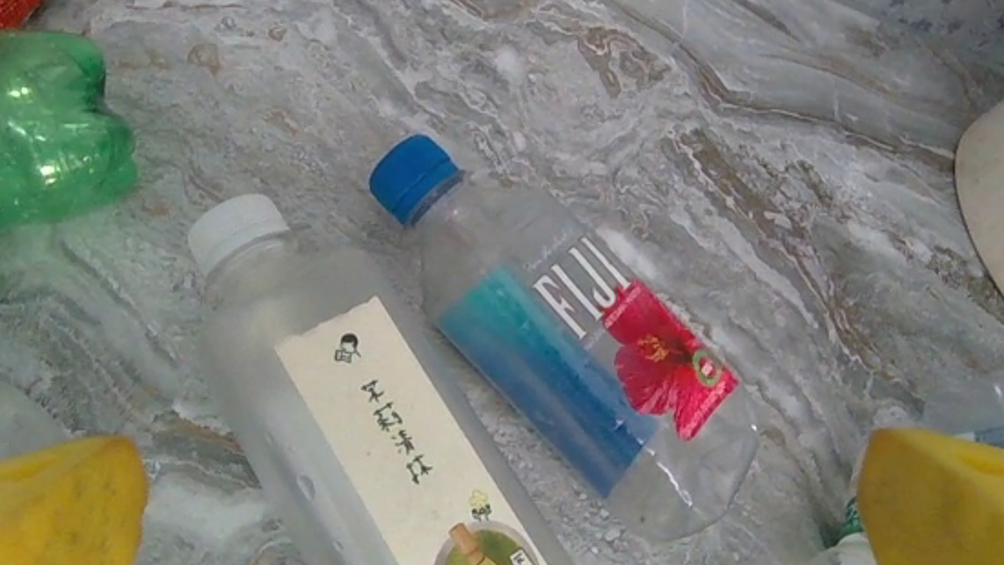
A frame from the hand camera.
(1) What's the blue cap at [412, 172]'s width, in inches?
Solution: 1.2 in
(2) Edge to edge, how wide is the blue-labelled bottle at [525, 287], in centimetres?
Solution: 6.2 cm
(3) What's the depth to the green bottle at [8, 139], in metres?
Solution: 0.204 m
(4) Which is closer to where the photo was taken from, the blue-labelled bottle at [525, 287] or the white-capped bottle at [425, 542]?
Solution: the white-capped bottle
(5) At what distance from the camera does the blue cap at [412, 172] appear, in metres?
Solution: 0.254 m
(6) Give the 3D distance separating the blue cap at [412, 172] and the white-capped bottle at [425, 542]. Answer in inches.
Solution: 4.8 in
